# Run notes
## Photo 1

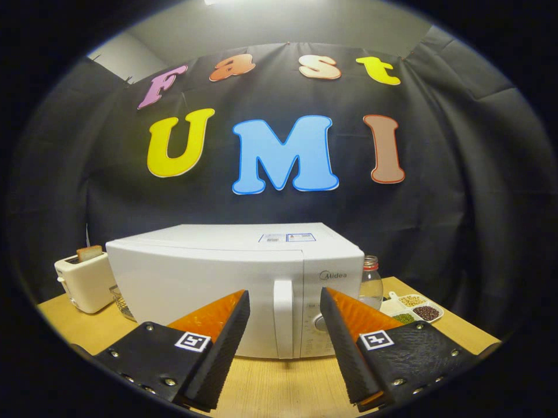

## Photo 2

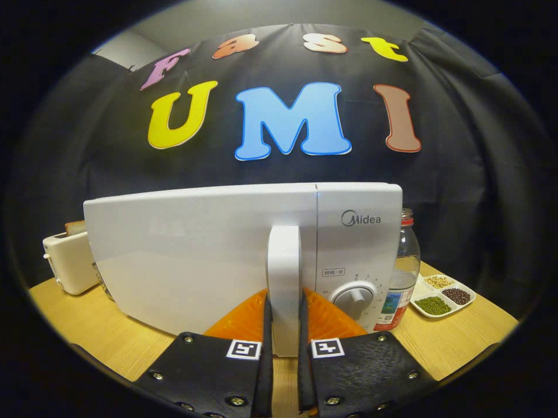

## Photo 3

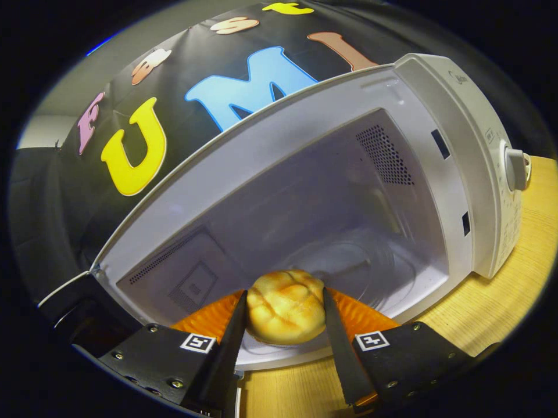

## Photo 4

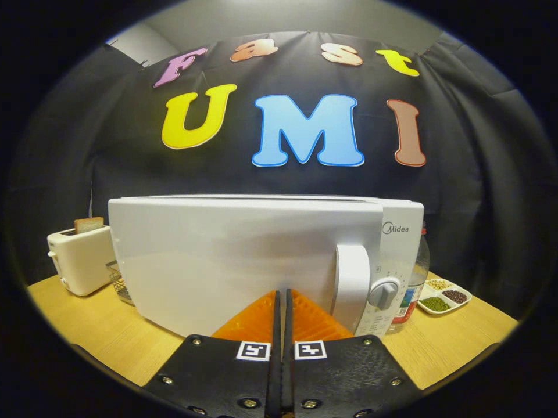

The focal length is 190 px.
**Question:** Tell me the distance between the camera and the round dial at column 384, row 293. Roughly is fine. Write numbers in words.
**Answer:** sixteen centimetres

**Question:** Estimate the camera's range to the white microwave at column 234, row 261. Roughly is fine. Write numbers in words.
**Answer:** fourteen centimetres

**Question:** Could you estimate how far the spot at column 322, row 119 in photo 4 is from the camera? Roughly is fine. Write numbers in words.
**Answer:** fifty-two centimetres

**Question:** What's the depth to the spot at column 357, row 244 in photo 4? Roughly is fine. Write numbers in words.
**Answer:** twelve centimetres

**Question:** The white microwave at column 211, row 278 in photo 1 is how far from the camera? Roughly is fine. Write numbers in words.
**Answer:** twenty centimetres

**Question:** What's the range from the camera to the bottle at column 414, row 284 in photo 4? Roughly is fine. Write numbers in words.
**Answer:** nineteen centimetres

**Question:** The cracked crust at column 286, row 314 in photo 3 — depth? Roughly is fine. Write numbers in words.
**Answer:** eleven centimetres

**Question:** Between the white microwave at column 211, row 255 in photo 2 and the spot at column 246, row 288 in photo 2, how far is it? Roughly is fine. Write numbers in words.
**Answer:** four centimetres

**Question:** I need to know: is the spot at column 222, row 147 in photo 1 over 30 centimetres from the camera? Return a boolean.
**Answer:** true

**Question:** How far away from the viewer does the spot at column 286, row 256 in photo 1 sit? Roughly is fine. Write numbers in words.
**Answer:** twenty centimetres

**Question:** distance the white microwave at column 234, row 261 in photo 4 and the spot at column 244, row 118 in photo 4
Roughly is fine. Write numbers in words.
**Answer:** fifty-seven centimetres

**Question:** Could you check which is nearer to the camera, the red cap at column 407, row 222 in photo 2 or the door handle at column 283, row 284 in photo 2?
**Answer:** the door handle

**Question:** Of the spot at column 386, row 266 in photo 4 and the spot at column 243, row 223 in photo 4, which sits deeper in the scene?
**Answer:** the spot at column 386, row 266 in photo 4

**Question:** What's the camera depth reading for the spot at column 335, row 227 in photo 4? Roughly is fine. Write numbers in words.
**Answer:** twelve centimetres

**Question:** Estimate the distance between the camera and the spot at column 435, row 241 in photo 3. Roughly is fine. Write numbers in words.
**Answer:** thirteen centimetres

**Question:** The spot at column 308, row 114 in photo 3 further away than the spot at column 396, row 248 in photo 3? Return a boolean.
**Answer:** false

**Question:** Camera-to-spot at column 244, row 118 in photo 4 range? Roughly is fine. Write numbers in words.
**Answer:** fifty-five centimetres

